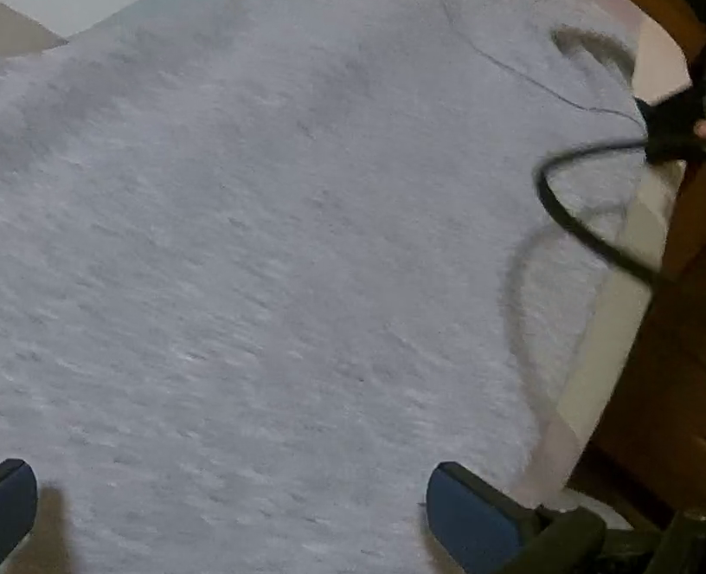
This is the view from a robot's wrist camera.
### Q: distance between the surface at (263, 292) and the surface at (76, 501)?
97 millimetres.

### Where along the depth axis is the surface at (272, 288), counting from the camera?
223 millimetres.

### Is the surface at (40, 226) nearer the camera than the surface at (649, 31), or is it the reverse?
The surface at (40, 226).

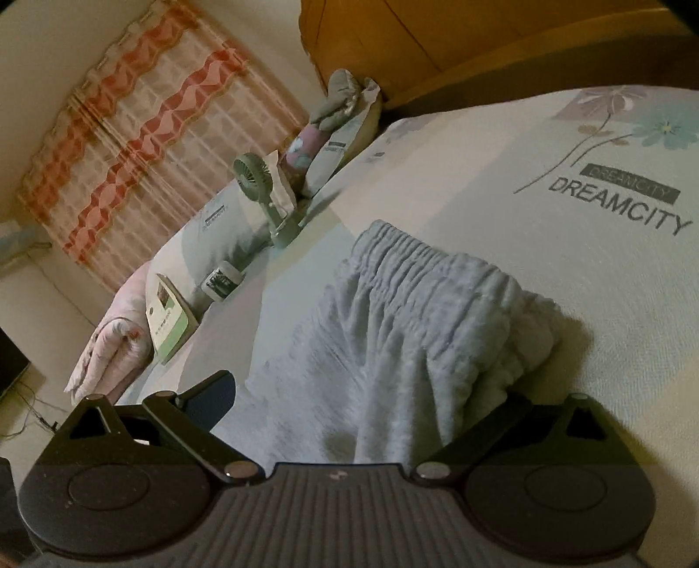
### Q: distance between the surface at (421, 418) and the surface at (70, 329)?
3005 millimetres.

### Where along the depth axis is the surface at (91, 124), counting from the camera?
1791 millimetres.

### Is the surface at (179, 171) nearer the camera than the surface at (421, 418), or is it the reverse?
The surface at (421, 418).

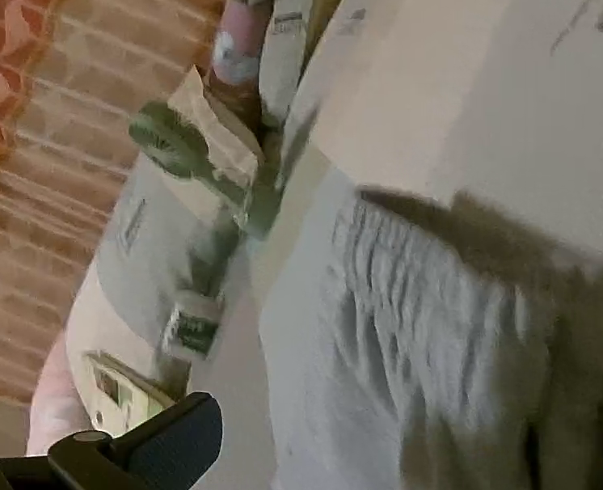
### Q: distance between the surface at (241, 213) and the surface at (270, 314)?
194 millimetres.

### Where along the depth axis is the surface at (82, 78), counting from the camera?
2378 millimetres.

